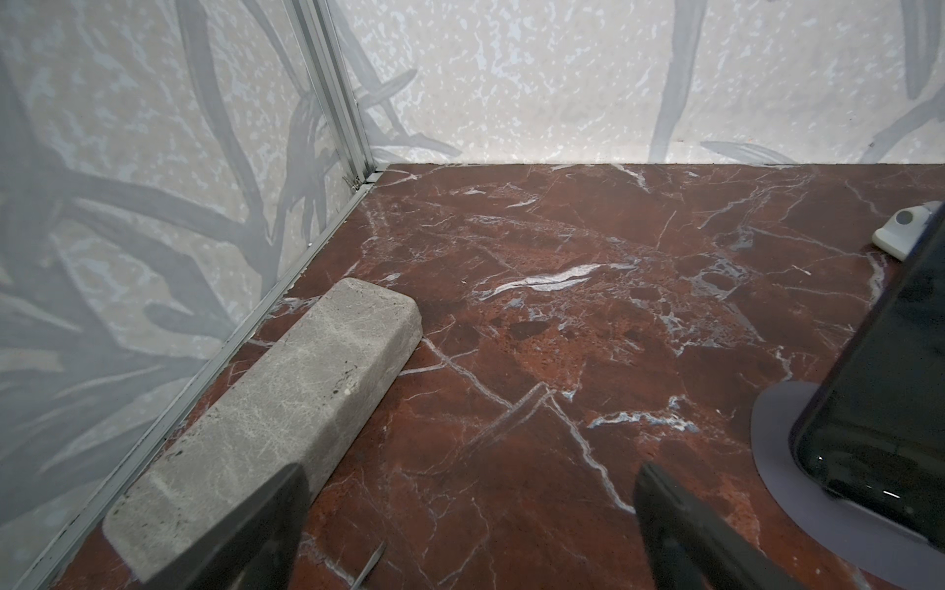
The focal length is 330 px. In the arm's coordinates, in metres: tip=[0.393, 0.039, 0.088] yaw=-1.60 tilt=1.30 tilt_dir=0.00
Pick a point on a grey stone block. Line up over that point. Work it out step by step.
Grey stone block: at (266, 408)
Going straight down, the gripper lands at: (488, 556)
Offset right in the picture ≈ -0.109 m
Offset up in the picture ≈ 0.055 m
Picture right, in the arm's axes = (cos(yaw), sin(yaw)) = (cos(-1.60), sin(-1.60)) = (-0.029, -1.000)
Picture up, in the arm's axes = (-sin(yaw), cos(yaw)) = (1.000, -0.029)
Move = offset right × picture right + offset up × picture up = -0.109 × (-0.029, -1.000) + 0.055 × (1.000, -0.029) = (0.058, 0.107) m
Target = tip + move = (0.393, 0.039) + (0.058, 0.107) = (0.451, 0.146) m
Distance to move = √(0.058² + 0.107²) = 0.122 m
Lined up already (within 0.02 m)? 0.122 ≥ 0.02, so no
